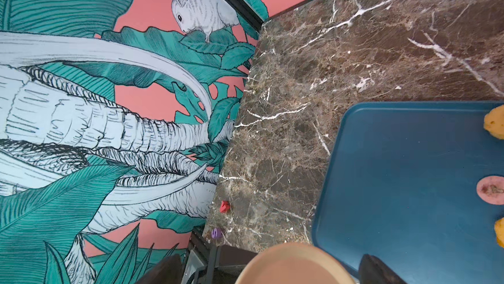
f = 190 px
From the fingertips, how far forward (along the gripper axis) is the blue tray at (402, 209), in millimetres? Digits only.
159

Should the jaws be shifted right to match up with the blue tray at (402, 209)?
yes

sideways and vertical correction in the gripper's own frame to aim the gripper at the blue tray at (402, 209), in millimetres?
right 195 and down 108

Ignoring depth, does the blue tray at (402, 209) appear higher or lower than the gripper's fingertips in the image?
higher

